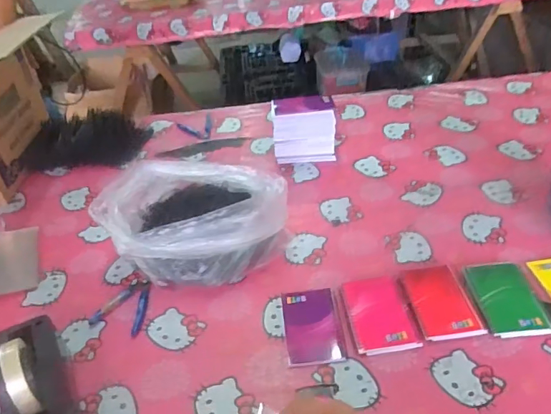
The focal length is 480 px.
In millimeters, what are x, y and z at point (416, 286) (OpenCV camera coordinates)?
(226, 128, 767)

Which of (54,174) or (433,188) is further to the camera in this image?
(54,174)

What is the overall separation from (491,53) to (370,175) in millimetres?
1995

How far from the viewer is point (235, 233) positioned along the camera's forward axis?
2.581ft

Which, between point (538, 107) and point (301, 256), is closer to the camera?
point (301, 256)

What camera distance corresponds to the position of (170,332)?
0.749m

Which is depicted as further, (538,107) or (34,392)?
(538,107)

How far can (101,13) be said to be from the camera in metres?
2.350

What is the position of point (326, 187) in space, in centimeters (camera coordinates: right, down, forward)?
(10.8, -4.2, 101.5)

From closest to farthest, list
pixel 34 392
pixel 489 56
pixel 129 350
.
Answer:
1. pixel 34 392
2. pixel 129 350
3. pixel 489 56

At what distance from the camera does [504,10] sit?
237.6cm

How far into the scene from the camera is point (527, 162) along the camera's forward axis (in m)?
1.031

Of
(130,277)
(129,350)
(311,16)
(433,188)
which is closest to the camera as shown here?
(129,350)

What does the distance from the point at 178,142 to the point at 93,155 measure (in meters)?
0.210

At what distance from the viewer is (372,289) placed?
772mm

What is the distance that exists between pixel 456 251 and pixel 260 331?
1.221 ft

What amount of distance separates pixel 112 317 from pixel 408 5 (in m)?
2.001

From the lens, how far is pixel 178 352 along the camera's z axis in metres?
0.716

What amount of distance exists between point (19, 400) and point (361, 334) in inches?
17.85

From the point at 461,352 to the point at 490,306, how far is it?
93 mm

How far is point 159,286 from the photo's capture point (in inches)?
32.03

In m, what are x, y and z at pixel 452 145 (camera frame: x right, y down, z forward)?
(0.412, -0.142, 1.116)

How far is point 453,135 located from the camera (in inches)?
45.37
